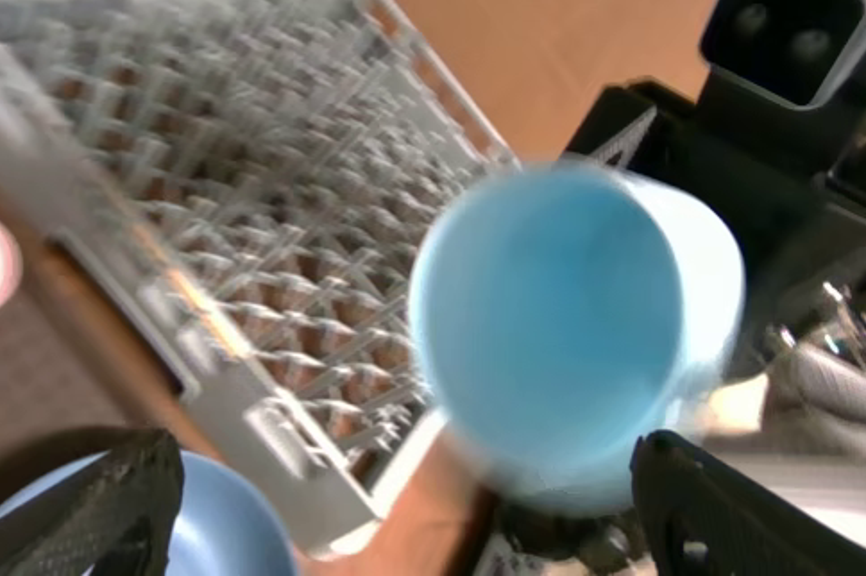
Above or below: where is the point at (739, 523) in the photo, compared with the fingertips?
Below

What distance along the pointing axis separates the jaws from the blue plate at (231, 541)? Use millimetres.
About 192mm

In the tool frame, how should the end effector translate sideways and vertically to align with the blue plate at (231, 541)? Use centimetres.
12.1cm left / 27.1cm down

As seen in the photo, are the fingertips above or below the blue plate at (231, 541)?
Above

